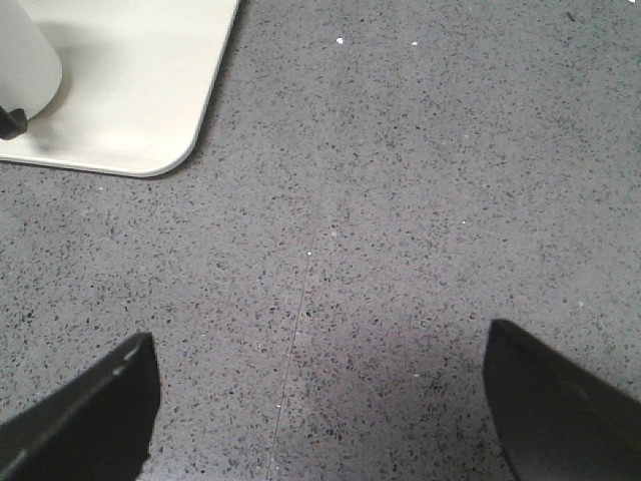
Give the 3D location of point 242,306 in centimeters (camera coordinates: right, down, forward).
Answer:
(-5.0, 4.7, 30.1)

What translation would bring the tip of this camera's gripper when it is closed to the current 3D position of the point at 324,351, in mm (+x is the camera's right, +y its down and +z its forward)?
(-1, 39, 168)

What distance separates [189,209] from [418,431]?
0.652 ft

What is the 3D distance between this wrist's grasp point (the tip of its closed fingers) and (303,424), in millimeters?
169

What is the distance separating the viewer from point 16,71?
0.336 metres

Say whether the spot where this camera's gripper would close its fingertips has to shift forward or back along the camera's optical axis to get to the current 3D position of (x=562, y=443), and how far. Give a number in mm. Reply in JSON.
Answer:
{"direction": "back", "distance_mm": 33}

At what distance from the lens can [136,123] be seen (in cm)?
36.7

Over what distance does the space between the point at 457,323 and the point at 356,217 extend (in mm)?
91

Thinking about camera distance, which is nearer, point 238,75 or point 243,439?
point 243,439

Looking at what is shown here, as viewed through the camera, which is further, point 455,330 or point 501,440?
point 455,330

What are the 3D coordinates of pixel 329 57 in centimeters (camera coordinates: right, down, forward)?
(0.4, -13.4, 38.4)

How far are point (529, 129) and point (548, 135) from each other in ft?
0.042

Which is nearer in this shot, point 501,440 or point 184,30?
point 501,440

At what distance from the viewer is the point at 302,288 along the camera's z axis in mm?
303

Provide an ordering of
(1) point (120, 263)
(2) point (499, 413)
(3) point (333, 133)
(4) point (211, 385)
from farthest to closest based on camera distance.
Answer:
1. (3) point (333, 133)
2. (1) point (120, 263)
3. (4) point (211, 385)
4. (2) point (499, 413)

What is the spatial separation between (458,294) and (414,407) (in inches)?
2.78

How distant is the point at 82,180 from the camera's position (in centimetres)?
35.0

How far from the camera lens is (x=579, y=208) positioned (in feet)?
1.022

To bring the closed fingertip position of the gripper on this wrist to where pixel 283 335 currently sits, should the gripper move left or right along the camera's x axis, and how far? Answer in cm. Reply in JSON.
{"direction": "left", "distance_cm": 2.4}

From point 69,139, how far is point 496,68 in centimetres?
32.0

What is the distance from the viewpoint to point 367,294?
0.977 feet

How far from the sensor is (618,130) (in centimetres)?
33.4

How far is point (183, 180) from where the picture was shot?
0.344 metres

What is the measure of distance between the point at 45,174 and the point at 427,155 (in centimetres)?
27.2

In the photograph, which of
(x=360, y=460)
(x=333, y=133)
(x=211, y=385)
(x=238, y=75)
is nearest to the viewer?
(x=360, y=460)

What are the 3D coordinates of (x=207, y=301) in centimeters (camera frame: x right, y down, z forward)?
(-7.2, 4.4, 30.4)

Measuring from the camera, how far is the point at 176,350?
0.292 meters
